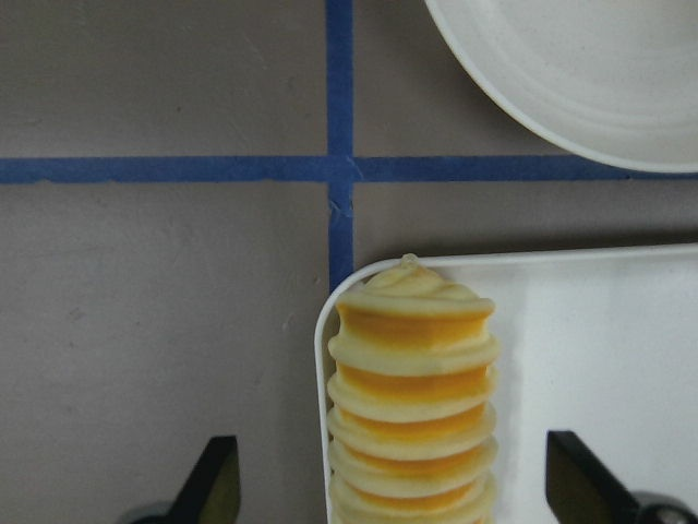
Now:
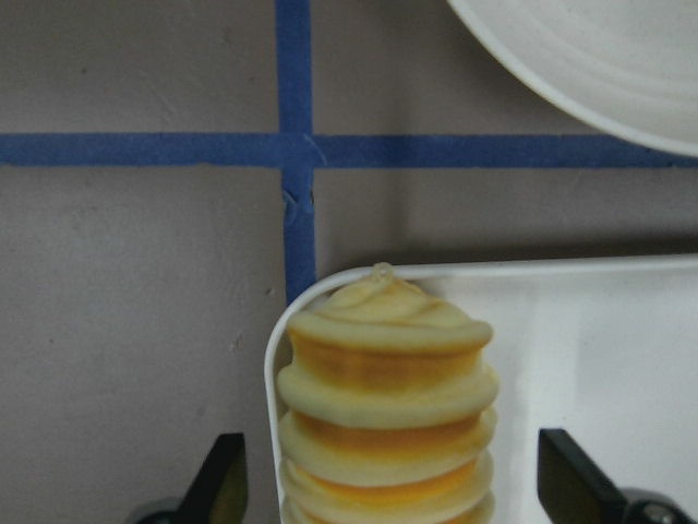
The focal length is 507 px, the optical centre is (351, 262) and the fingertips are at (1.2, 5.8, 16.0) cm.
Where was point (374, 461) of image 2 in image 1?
[406, 402]
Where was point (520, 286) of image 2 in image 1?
[515, 273]
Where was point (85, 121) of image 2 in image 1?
[177, 147]
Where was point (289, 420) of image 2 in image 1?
[338, 376]
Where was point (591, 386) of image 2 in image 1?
[573, 354]
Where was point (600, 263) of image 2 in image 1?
[576, 254]
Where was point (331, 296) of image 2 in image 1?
[368, 281]
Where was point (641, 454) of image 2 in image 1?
[616, 411]
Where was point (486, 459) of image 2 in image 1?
[491, 408]
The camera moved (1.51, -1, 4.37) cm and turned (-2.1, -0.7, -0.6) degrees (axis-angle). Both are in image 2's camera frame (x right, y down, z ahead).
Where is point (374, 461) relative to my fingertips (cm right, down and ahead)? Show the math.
Same point in image 1: (406, 402)
Lens distortion: small
With the camera's turn undone = (406, 402) rotated by (2.1, 0.7, 0.6) degrees = (410, 383)
Shift in y = 383 - 461 = -78 px
Pixels from centre = 383 - 262 = 121 px
Depth = (focal length * move down - pixels from centre * move ahead) / shift = (507 * (-1) - 121 * 4.37) / (-78) = (-507 - 528.77) / (-78) = -1035.77 / (-78) = 13.3 cm
Right of the camera = (x - centre x) * depth / focal length = (374 - 351) * 13.3 / 507 = 0.6 cm
Down from the camera = (y - centre y) * depth / focal length = (461 - 262) * 13.3 / 507 = 5.2 cm
From the fingertips = (right, down, depth) - fingertips = (0.6, 5.2, 13.3) - (1.2, 5.8, 16.0) = (-0.6, -0.6, -2.7) cm
If I closed now, would that point be between the fingertips? maybe
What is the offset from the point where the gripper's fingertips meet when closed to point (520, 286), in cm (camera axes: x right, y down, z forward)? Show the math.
Same point in image 1: (515, 273)
Lens distortion: small
With the camera's turn undone = (515, 273) rotated by (2.1, 0.7, 0.6) degrees = (522, 256)
Shift in y = 256 - 286 = -30 px
Pixels from centre = 256 - 262 = -6 px
Depth = (focal length * move down - pixels from centre * move ahead) / shift = (507 * (-1) - (-6) * 4.37) / (-30) = (-507 - (-26.22)) / (-30) = -480.78 / (-30) = 16.0 cm
Right of the camera = (x - centre x) * depth / focal length = (520 - 351) * 16.0 / 507 = 5.3 cm
Down from the camera = (y - centre y) * depth / focal length = (286 - 262) * 16.0 / 507 = 0.8 cm
From the fingertips = (right, down, depth) - fingertips = (5.3, 0.8, 16.0) - (1.2, 5.8, 16.0) = (4.1, -5.0, 0.0) cm
If I closed now, would that point be between the fingertips? no
